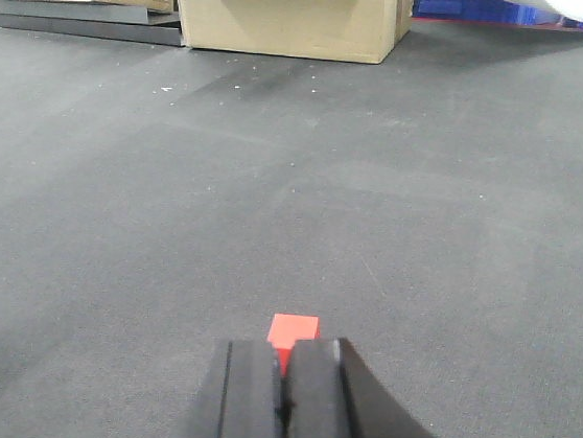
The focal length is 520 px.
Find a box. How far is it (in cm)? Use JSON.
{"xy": [342, 30], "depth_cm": 97.5}
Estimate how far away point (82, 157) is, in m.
0.741
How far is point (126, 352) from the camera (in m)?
0.427
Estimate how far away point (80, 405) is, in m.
0.386
